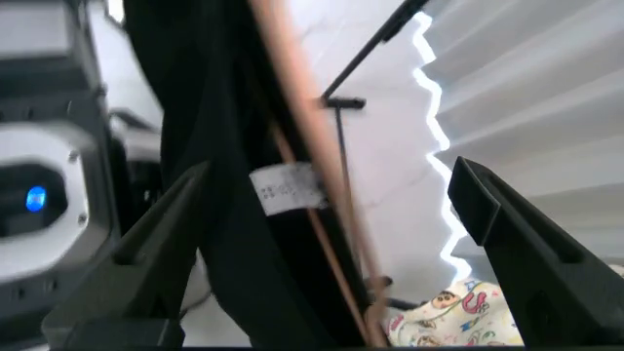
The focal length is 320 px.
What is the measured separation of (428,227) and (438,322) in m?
0.808

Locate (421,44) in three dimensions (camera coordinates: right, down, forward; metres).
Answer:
(0.555, -0.640, 1.539)

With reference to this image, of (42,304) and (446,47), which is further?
(446,47)

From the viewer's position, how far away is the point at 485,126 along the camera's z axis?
4.170 feet

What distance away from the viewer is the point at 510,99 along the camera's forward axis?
1159 millimetres

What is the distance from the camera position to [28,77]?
0.311m

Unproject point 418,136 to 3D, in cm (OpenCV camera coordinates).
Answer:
(50.2, -17.4, 143.6)

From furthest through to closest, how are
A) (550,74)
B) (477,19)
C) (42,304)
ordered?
(477,19), (550,74), (42,304)

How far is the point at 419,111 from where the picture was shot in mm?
1464

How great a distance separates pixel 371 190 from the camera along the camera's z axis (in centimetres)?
131.7

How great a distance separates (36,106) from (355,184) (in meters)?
1.090

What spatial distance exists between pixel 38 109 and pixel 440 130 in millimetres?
1464

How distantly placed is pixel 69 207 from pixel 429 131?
142.0cm

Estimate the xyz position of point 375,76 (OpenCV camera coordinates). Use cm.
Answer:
(30.6, -44.7, 143.0)

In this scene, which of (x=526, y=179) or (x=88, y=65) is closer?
(x=88, y=65)

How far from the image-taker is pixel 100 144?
32.9 centimetres

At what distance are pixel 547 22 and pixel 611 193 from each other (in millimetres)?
575

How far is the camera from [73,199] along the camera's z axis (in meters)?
0.301

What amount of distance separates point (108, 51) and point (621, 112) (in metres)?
1.588

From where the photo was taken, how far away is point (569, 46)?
965 mm

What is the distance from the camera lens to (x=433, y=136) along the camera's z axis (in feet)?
4.791

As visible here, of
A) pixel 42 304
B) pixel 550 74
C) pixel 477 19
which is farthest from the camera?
pixel 477 19

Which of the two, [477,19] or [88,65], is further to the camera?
[477,19]
